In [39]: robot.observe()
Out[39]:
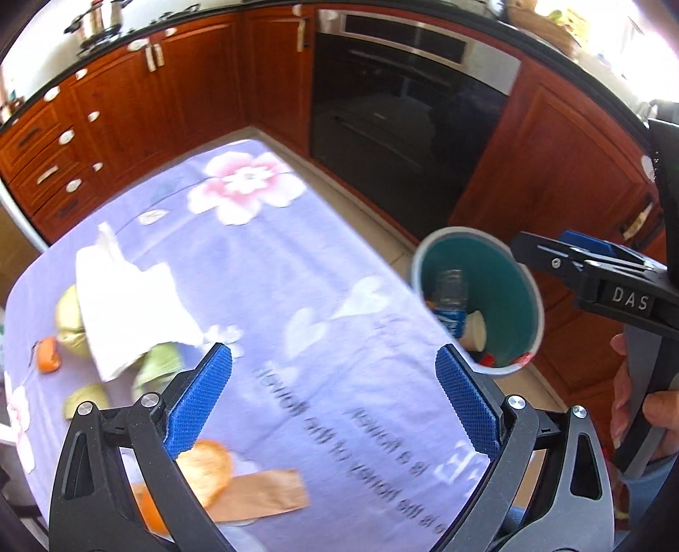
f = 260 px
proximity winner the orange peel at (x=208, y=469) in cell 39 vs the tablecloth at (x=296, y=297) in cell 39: The orange peel.
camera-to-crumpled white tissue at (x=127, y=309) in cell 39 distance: 15 cm.
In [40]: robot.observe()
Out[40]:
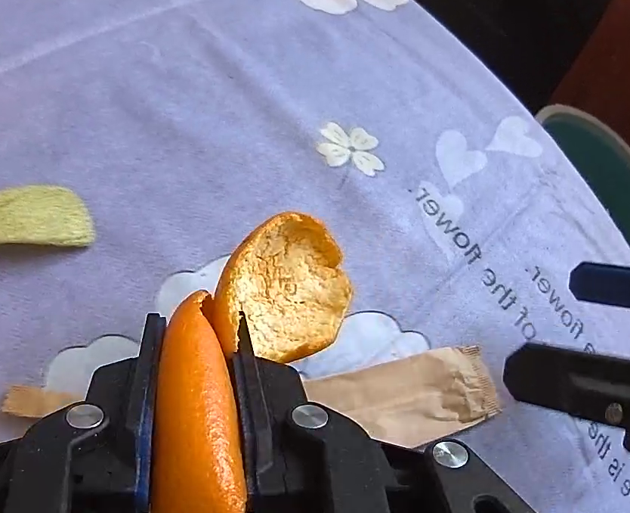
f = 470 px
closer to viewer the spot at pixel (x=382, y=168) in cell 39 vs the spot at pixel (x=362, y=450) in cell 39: The spot at pixel (x=362, y=450) in cell 39.
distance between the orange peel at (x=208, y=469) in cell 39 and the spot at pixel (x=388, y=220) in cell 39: 83 cm.
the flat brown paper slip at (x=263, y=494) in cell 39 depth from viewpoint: 14 cm.
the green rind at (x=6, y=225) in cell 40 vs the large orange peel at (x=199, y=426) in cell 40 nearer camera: The large orange peel.
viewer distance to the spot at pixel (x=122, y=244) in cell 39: 25 cm.
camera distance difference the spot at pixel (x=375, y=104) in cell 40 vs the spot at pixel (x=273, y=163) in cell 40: 4 cm.
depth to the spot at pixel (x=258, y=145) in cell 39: 37 cm.
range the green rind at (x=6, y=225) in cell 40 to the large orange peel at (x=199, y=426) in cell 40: 13 cm.
